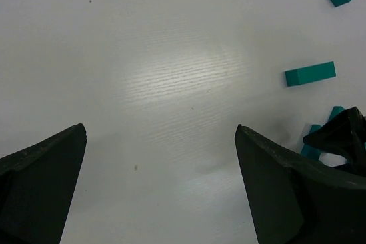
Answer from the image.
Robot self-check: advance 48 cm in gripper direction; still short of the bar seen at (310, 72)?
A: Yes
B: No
B
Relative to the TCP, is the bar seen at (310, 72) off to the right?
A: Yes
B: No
A
